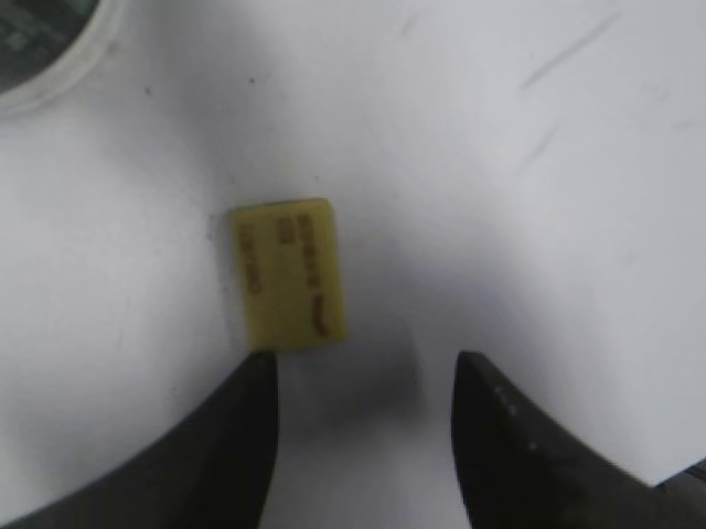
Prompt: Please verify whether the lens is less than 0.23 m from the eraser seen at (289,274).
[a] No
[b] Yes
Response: b

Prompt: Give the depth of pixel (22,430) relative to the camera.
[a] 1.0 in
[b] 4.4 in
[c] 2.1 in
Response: b

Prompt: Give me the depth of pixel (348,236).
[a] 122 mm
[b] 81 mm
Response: a

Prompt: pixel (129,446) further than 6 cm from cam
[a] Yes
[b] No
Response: a

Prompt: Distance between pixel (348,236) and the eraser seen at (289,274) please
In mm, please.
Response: 17 mm

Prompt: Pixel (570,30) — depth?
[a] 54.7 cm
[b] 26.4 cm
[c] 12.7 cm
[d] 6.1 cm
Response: c

